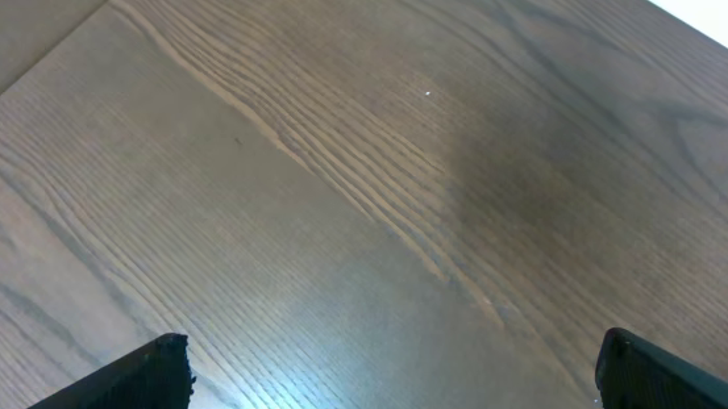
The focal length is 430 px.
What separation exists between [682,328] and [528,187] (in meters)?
0.171

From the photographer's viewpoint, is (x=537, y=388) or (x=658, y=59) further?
(x=658, y=59)

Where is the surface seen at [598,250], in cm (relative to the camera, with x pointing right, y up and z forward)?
(20.4, -4.0, 36.1)

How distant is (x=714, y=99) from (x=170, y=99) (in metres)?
0.522

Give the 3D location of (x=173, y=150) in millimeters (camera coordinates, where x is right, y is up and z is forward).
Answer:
(-178, 50, 406)

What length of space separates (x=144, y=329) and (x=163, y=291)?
3.4cm

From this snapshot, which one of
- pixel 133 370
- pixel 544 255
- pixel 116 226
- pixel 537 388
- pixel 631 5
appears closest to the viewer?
pixel 133 370

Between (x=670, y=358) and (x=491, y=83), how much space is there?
368mm

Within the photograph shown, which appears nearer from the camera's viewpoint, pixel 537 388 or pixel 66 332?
pixel 537 388

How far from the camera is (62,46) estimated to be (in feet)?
1.448

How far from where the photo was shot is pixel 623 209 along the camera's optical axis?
0.369 metres

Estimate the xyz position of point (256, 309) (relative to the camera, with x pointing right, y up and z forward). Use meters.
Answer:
(-0.091, -0.089, 0.366)

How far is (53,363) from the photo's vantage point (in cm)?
36.5

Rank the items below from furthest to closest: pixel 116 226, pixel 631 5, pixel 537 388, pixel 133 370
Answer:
pixel 631 5, pixel 116 226, pixel 537 388, pixel 133 370

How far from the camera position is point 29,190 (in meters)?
0.404

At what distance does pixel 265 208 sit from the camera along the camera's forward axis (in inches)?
15.26

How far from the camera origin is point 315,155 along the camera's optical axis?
397 mm

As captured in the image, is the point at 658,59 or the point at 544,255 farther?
the point at 658,59

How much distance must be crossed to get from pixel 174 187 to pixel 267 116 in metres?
0.107

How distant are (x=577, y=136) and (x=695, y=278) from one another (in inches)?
6.23

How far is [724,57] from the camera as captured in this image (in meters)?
0.398

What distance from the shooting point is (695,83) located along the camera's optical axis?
394mm

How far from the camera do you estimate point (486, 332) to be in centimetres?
35.1
